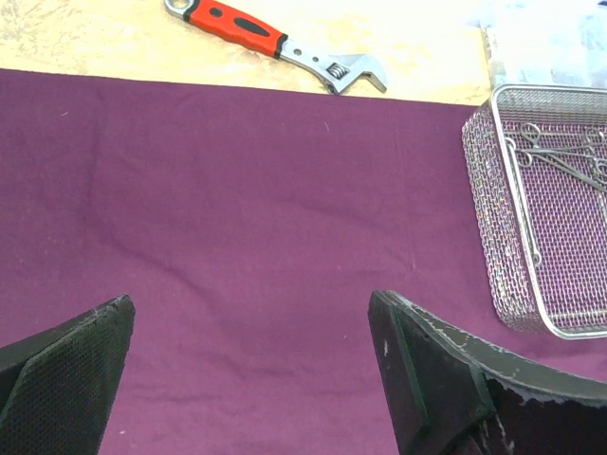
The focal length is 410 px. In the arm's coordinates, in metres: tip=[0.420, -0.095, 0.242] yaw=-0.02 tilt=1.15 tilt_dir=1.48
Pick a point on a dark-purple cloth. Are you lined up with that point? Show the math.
Dark-purple cloth: at (244, 204)
Where the gripper would land if lowered straight down: (226, 333)
Offset right in the image ≈ 0.012 m
Offset up in the image ≈ 0.120 m
Image right, in the arm's axes = (cos(yaw), sin(yaw)) = (cos(-0.02), sin(-0.02)) = (1.000, -0.020)
Image up, in the arm's axes = (-sin(yaw), cos(yaw)) = (0.020, 1.000)
Move = offset right * image right + offset up * image up = 0.012 * (1.000, -0.020) + 0.120 * (0.020, 1.000) = (0.014, 0.120) m
Goal = tip + move = (0.420, -0.095) + (0.014, 0.120) = (0.434, 0.025) m
Distance to move = sqrt(0.014^2 + 0.120^2) = 0.121 m
Lined up (within 0.02 m)? 0.121 >= 0.02, so no
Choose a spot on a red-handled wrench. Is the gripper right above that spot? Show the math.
Red-handled wrench: at (355, 66)
Where the gripper would land if lowered straight down: (226, 333)
Offset right in the image ≈ 0.125 m
Offset up in the image ≈ 0.284 m
Image right, in the arm's axes = (cos(yaw), sin(yaw)) = (cos(-0.02), sin(-0.02)) = (1.000, -0.020)
Image up, in the arm's axes = (-sin(yaw), cos(yaw)) = (0.020, 1.000)
Move = offset right * image right + offset up * image up = 0.125 * (1.000, -0.020) + 0.284 * (0.020, 1.000) = (0.131, 0.281) m
Goal = tip + move = (0.420, -0.095) + (0.131, 0.281) = (0.551, 0.186) m
Distance to move = sqrt(0.131^2 + 0.281^2) = 0.310 m
Lined up (within 0.02 m)? 0.310 >= 0.02, so no
